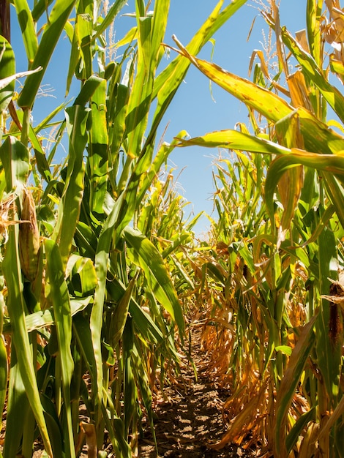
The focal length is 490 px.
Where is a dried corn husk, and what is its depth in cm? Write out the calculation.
Location: (28, 238)
Edges: (25, 188), (30, 281)
Apparent size = sqrt((30 - 25)^2 + (281 - 188)^2) = 93 px
Physical size ≈ 23.0 cm
Depth = focal length * physical size / apparent size = 490 * 23.0 / 93 = 121.2 cm
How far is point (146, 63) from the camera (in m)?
1.367
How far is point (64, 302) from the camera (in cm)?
124.8
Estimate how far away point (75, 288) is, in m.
1.540
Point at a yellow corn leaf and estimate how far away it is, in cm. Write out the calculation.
Location: (241, 88)
Edges: (173, 36), (287, 114)
Apparent size = sqrt((287 - 173)^2 + (114 - 36)^2) = 138 px
Physical size ≈ 30.6 cm
Depth = focal length * physical size / apparent size = 490 * 30.6 / 138 = 108.7 cm
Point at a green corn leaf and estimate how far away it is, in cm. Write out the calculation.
Location: (99, 299)
Edges: (96, 422), (121, 196)
Apparent size = sqrt((121 - 96)^2 + (422 - 196)^2) = 227 px
Physical size ≈ 62.6 cm
Depth = focal length * physical size / apparent size = 490 * 62.6 / 227 = 135.1 cm
